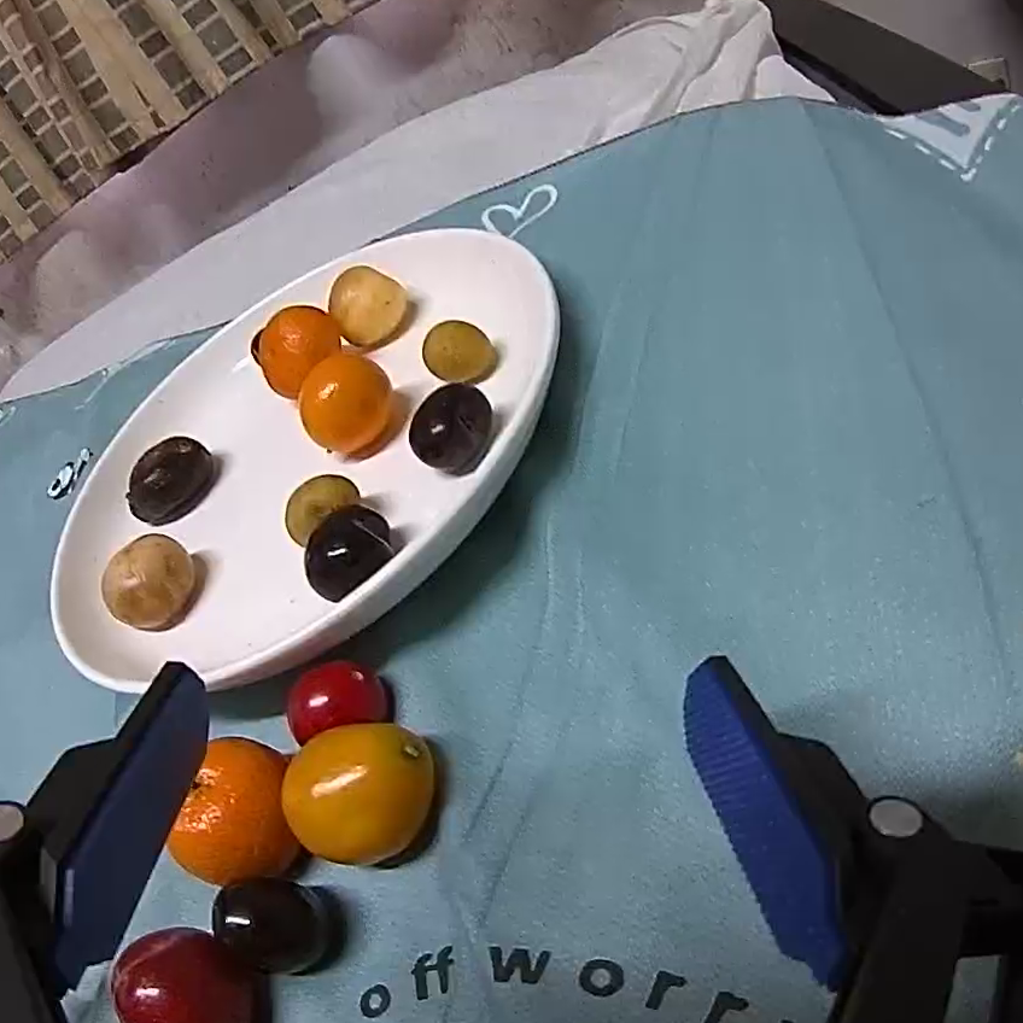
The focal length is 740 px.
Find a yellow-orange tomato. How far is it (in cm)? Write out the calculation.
Position in the image: (343, 398)
Edge pixels: (340, 452), (348, 352)
Apparent size = √((348 - 340)² + (452 - 352)²) = 100 px
Real size ≈ 4.0 cm
Depth = focal length · real size / apparent size = 740 · 4.0 / 100 = 29.6 cm
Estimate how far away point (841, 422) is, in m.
0.18
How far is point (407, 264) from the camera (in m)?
0.36
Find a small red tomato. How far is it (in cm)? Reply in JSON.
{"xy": [337, 691], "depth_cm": 20.4}
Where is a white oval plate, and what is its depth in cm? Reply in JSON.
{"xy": [256, 615], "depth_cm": 26.8}
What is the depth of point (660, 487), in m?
0.21
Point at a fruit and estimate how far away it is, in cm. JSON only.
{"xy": [356, 795], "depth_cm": 16.7}
